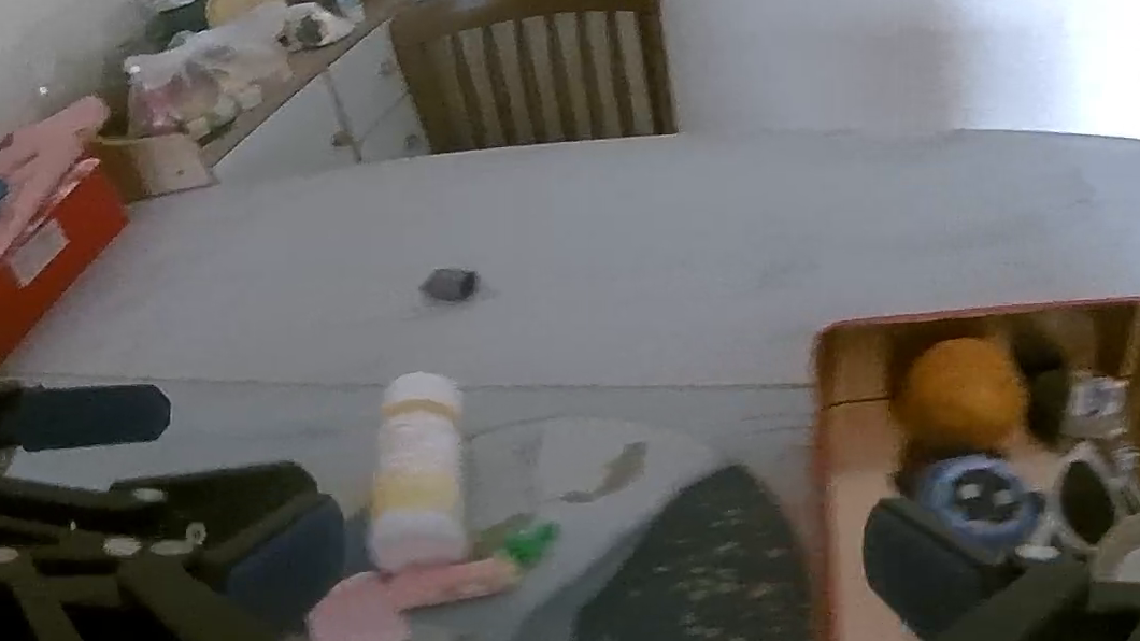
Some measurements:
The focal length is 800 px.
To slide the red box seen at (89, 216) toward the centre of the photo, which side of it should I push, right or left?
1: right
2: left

2

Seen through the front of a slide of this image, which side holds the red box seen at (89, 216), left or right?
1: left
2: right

1

